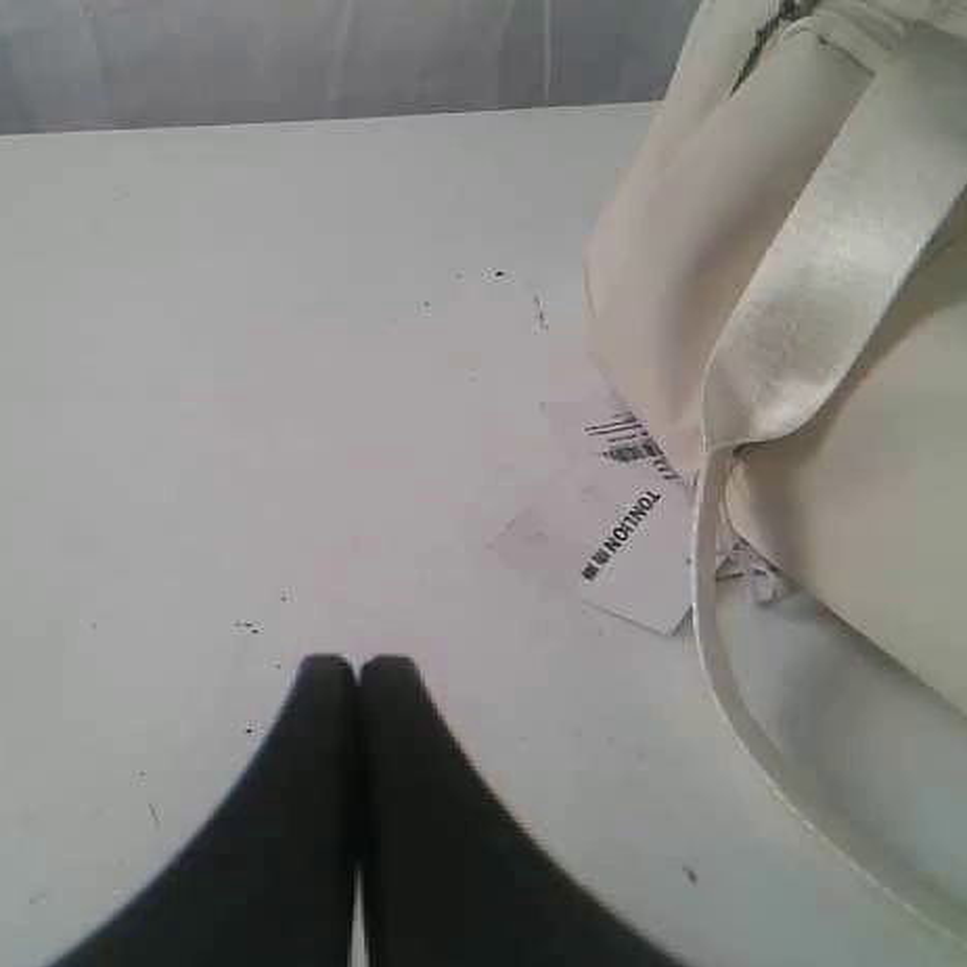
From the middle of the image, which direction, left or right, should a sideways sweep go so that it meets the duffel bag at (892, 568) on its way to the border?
right

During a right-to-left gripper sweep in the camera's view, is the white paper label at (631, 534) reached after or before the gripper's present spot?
before

